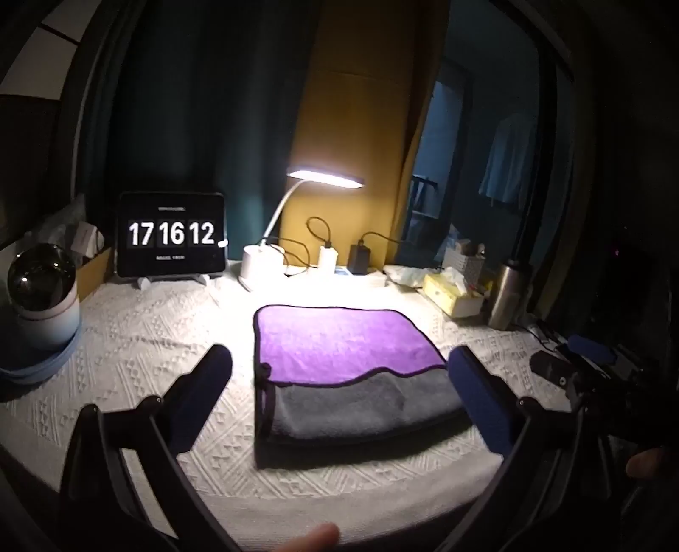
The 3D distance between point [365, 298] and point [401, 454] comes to 38.1 cm.
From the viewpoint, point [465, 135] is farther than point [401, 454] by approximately 177.8 cm.
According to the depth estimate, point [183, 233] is 46.9 cm from the camera.
